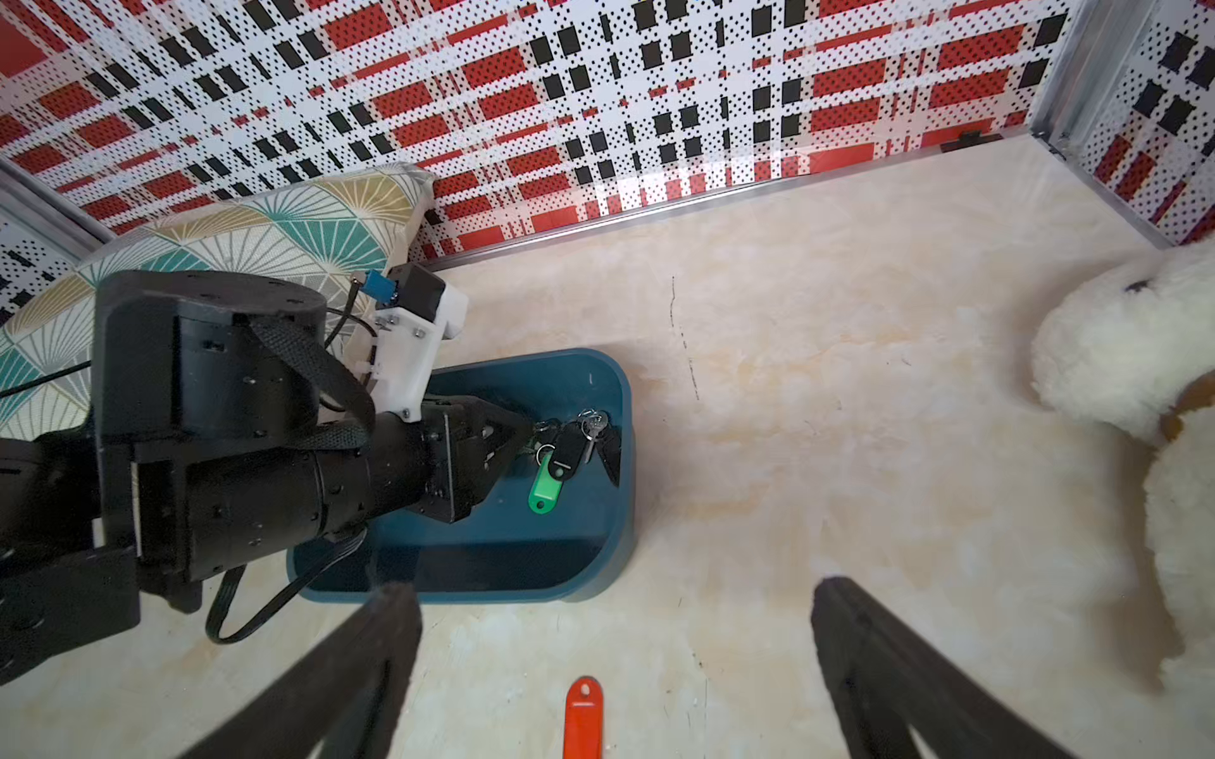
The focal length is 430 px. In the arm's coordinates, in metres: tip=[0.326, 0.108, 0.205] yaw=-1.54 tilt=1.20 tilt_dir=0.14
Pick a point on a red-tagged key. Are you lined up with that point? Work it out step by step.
Red-tagged key: pixel (583, 716)
Where the gripper would land if lowered vertically: (709, 712)
Error right in the picture ~ -0.072 m
Error up in the picture ~ 0.000 m
Picture right, in the arm's axes = (cos(yaw), sin(yaw)) = (cos(-1.54), sin(-1.54)) = (0.031, -1.000)
Picture up, in the arm's axes = (-sin(yaw), cos(yaw)) = (1.000, 0.031)
Move = error right * picture right + error up * picture up = -0.072 * (0.031, -1.000) + 0.000 * (1.000, 0.031) = (-0.002, 0.072) m
New position = tip + move = (0.326, 0.108) + (-0.002, 0.072) = (0.324, 0.180) m
Distance to move = sqrt((-0.002)**2 + 0.072**2) = 0.072 m
Lined up (within 0.02 m)? 0.072 >= 0.02, so no
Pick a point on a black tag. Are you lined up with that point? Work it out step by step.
Black tag: pixel (569, 449)
Where the gripper would land if lowered vertically: (709, 712)
Error right in the picture ~ -0.087 m
Error up in the picture ~ 0.162 m
Picture right, in the arm's axes = (cos(yaw), sin(yaw)) = (cos(-1.54), sin(-1.54)) = (0.031, -1.000)
Picture up, in the arm's axes = (-sin(yaw), cos(yaw)) = (1.000, 0.031)
Move = error right * picture right + error up * picture up = -0.087 * (0.031, -1.000) + 0.162 * (1.000, 0.031) = (0.159, 0.092) m
New position = tip + move = (0.326, 0.108) + (0.159, 0.092) = (0.485, 0.200) m
Distance to move = sqrt(0.159**2 + 0.092**2) = 0.184 m
Lined up (within 0.02 m)? 0.184 >= 0.02, so no
